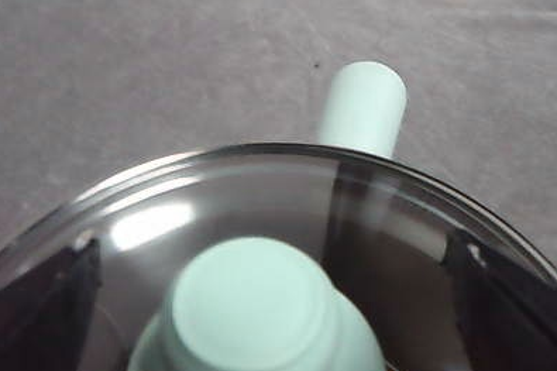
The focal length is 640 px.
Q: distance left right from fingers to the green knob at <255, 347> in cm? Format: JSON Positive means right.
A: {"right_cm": -0.4}
